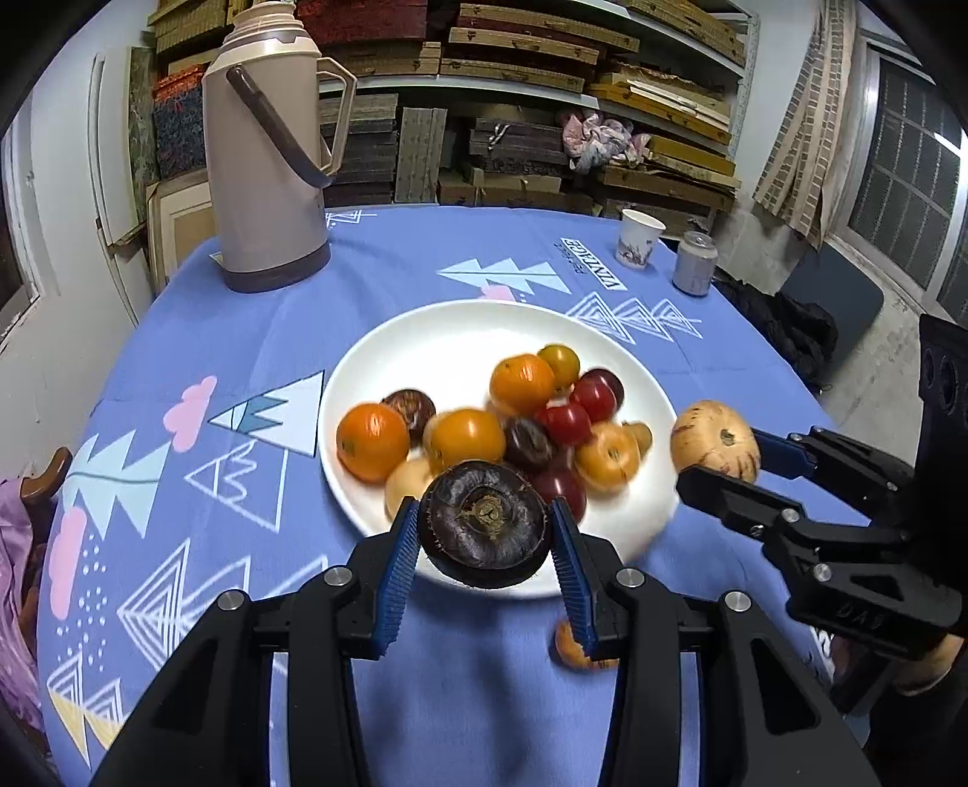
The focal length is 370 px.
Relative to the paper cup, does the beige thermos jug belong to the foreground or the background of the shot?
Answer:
The foreground.
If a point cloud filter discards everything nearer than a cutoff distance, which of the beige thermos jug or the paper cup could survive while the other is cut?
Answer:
The paper cup.
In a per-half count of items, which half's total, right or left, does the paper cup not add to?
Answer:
Left.
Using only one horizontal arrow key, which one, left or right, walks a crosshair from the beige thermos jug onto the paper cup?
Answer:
Right.
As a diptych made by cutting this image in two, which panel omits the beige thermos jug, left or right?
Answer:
Right.
